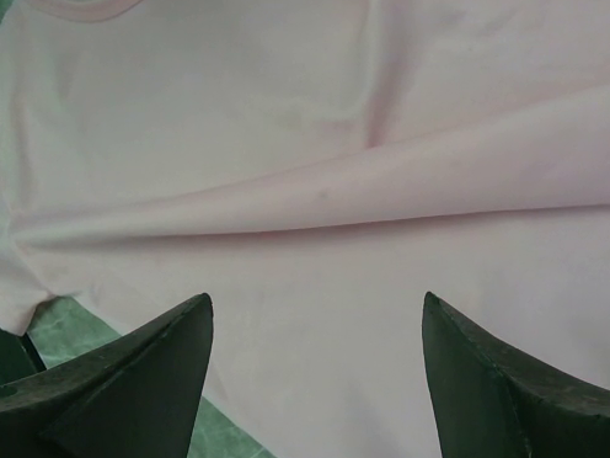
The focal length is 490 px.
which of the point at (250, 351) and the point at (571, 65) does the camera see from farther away point at (250, 351)
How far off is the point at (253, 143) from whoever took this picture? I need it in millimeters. 328
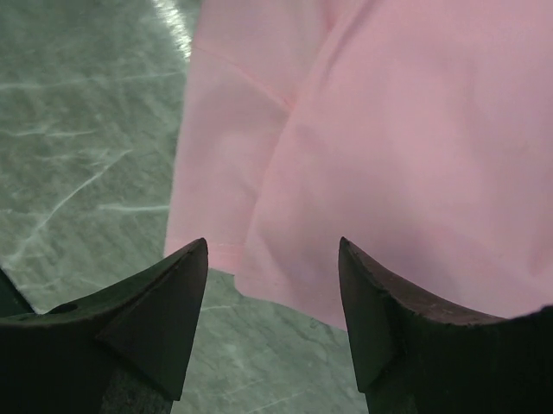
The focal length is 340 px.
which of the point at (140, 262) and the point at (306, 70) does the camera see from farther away point at (140, 262)
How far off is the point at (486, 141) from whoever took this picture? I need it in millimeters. 177
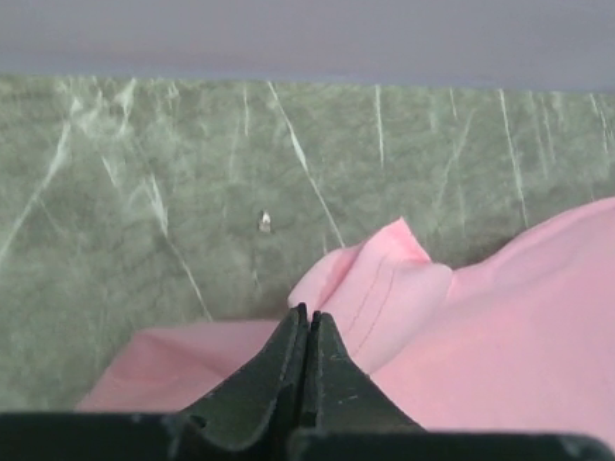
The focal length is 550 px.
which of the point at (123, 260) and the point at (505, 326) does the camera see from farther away point at (505, 326)
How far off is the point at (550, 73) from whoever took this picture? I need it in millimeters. 498
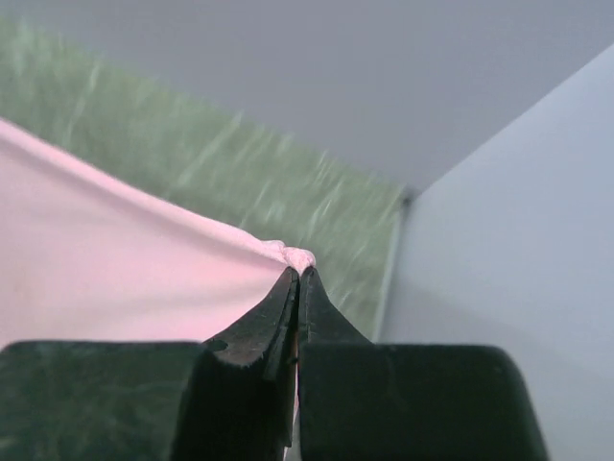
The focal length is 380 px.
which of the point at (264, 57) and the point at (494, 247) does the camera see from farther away point at (264, 57)
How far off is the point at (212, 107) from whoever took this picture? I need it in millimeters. 653
